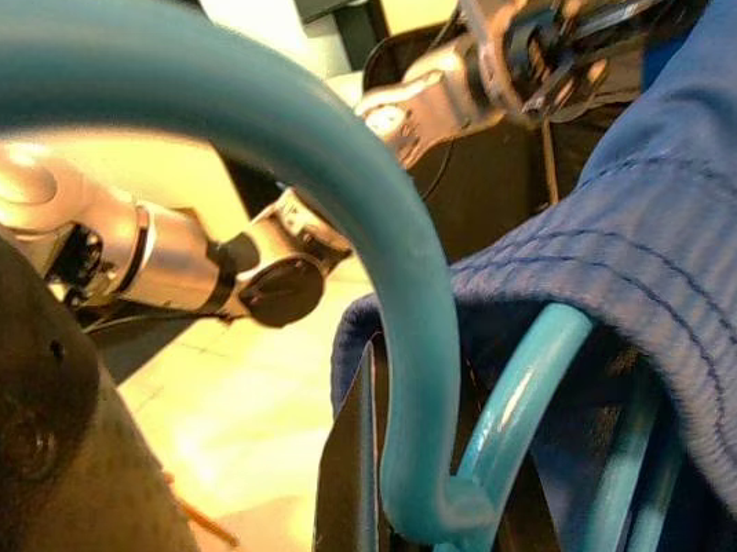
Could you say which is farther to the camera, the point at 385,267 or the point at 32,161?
the point at 32,161

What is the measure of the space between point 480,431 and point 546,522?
13mm

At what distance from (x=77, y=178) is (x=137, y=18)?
28.3 cm

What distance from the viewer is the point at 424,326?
60 millimetres

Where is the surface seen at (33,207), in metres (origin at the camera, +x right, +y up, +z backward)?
(-0.176, 0.036, -0.288)

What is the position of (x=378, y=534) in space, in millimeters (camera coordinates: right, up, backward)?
(1, -29, -63)

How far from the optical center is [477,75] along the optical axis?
1.172 feet

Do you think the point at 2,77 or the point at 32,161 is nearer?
the point at 2,77

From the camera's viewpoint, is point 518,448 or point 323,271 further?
point 323,271

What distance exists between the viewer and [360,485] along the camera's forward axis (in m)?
0.068

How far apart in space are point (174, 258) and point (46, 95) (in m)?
0.304

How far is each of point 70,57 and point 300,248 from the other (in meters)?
0.349

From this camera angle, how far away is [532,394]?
69 mm

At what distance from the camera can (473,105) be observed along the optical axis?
0.376 metres

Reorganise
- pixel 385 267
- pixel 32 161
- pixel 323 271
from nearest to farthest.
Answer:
pixel 385 267 < pixel 32 161 < pixel 323 271

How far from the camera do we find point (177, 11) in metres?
0.066

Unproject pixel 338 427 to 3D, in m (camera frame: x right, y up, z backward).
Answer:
(-0.004, -0.020, -0.076)

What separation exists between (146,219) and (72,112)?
0.298 metres

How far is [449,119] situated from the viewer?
0.387m

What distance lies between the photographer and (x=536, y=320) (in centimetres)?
7.3

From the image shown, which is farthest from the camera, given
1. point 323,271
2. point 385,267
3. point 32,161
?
point 323,271

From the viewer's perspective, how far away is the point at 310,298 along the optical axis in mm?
436
